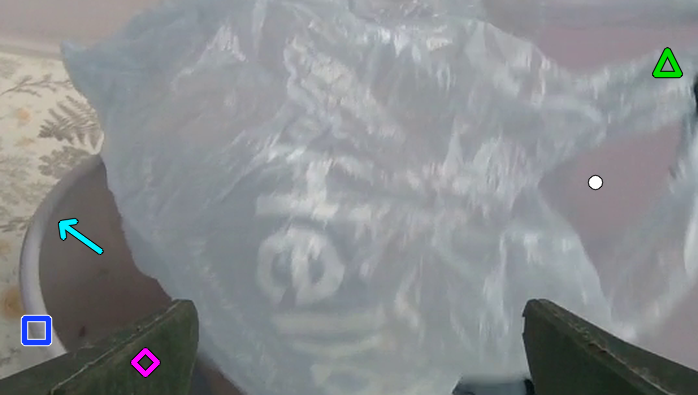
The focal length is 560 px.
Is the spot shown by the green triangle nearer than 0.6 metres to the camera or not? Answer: yep
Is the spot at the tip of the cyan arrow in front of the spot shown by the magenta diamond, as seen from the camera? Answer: nope
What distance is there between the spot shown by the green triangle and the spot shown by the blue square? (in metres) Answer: approximately 0.360 metres
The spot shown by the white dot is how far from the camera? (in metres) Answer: approximately 0.926 metres
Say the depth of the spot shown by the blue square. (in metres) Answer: approximately 0.293 metres
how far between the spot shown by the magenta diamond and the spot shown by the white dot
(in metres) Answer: approximately 0.936 metres
